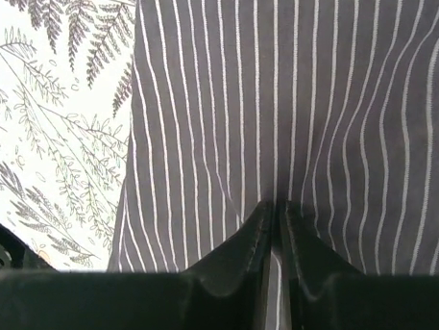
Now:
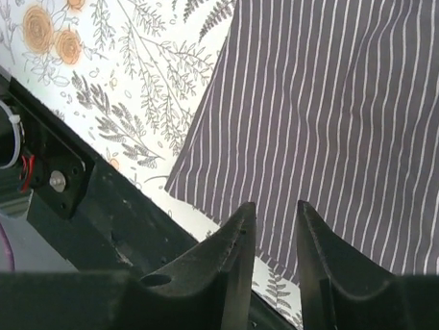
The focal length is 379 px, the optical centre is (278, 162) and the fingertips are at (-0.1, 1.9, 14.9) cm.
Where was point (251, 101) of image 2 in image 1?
[181, 205]
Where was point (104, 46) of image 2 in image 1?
out of view
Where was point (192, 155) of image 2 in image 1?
[127, 252]
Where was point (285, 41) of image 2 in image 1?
[210, 128]
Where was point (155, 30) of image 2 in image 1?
[55, 97]
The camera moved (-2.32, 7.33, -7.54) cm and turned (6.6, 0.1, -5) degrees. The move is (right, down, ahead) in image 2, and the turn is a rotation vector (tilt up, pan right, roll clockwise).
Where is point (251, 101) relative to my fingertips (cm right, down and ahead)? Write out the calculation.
In image 1: (181, 205)
Lens distortion: small
With the camera's turn undone = (181, 205) rotated by (-6.6, -0.1, 5) degrees = (173, 241)
Shift in y = 241 − 101 = 140 px
Pixels from centre = 241 − 162 = 79 px
Depth = (focal length × move down − pixels from centre × move ahead) ÷ shift = (379 × 7.33 − 79 × (-7.54)) ÷ 140 = (2778.07 − (-595.66)) ÷ 140 = 3373.73 ÷ 140 = 24.1 cm
Right of the camera = (x − centre x) × depth ÷ focal length = (251 − 278) × 24.1 ÷ 379 = -1.7 cm
Down from the camera = (y − centre y) × depth ÷ focal length = (101 − 162) × 24.1 ÷ 379 = -3.9 cm
From the fingertips = (right, down, depth) − fingertips = (-1.7, -3.9, 24.1) − (-0.1, 1.9, 14.9) = (-1.6, -5.8, 9.2) cm
Between the fingers? no
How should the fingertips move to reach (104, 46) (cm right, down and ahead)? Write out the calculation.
In image 1: out of view, so can't triangulate
Depth ≈ 29.1 cm
Right of the camera ≈ -13.6 cm
Down from the camera ≈ -8.9 cm
From the fingertips = (right, down, depth) − fingertips = (-13.6, -8.9, 29.1) − (-0.1, 1.9, 14.9) = (-13.5, -10.8, 14.2) cm
Between the fingers? no
